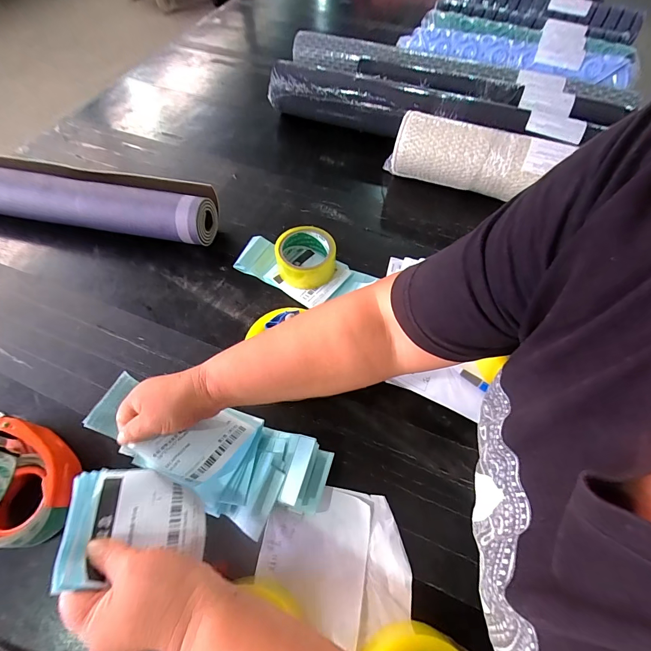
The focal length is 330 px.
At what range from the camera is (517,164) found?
0.587 metres

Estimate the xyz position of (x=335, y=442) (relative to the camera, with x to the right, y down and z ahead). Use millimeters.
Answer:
(13, 152, 428)

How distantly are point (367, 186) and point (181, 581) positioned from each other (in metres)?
0.675

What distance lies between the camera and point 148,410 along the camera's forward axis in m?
0.327

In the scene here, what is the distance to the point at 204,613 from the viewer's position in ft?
0.787

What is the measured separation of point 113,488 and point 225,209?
1.629ft

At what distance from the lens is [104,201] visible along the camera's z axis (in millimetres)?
562

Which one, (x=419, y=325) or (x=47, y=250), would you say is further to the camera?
(x=47, y=250)

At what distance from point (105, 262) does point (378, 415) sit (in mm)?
519

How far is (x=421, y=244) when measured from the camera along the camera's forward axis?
24.01 inches

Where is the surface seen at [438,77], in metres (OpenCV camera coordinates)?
(0.253, -0.552, 0.751)

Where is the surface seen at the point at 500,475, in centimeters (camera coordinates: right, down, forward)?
(13.5, 11.6, 25.1)

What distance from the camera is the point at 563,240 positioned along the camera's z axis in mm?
183

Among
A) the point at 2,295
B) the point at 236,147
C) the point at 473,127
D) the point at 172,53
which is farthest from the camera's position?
the point at 172,53

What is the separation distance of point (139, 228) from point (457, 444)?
0.605m

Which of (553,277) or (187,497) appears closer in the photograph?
(553,277)

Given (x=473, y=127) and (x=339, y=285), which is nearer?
(x=339, y=285)

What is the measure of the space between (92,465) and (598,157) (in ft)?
1.886

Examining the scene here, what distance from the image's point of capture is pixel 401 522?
1.272 ft

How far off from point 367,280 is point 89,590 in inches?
19.18

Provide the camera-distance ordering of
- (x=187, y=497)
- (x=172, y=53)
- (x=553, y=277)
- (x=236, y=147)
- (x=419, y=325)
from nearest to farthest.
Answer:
(x=553, y=277), (x=419, y=325), (x=187, y=497), (x=236, y=147), (x=172, y=53)

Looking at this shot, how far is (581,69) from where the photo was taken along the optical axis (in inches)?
30.10

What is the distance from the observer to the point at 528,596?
180mm
